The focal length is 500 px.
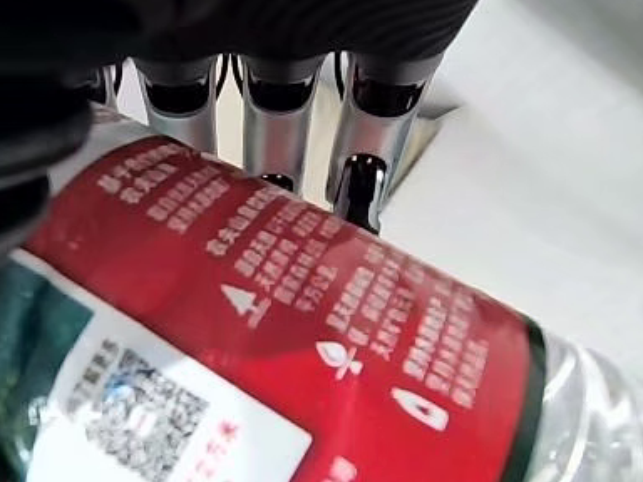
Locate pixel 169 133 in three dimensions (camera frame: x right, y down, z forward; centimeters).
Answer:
(-4.1, -2.9, 13.2)

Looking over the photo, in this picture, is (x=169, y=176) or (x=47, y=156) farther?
(x=169, y=176)

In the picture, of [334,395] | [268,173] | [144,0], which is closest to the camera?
[144,0]

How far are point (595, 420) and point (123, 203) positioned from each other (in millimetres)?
78

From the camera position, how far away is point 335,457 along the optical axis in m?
0.07

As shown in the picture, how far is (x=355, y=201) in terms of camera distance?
136mm

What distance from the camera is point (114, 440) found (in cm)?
6.4

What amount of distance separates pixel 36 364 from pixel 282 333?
0.118 ft

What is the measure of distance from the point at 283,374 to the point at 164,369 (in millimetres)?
16

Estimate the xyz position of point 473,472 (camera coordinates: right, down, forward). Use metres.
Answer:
(0.019, 0.030, 0.070)

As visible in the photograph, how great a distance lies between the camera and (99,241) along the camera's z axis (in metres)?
0.07

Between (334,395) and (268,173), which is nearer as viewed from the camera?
(334,395)

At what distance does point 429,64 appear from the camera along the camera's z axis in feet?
0.32

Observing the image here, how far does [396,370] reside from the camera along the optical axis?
74 mm

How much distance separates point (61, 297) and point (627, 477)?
0.08 metres

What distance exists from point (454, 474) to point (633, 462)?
2.6 cm

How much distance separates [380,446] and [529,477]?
0.02 m

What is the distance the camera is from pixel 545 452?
7.4 centimetres

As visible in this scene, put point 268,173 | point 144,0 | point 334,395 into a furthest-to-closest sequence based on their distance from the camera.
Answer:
1. point 268,173
2. point 334,395
3. point 144,0

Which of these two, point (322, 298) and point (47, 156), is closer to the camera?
point (47, 156)

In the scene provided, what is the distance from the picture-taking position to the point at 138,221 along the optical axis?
77 millimetres

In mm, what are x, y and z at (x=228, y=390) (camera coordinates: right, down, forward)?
(-13, 20, 68)

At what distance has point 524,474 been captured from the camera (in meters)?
0.07
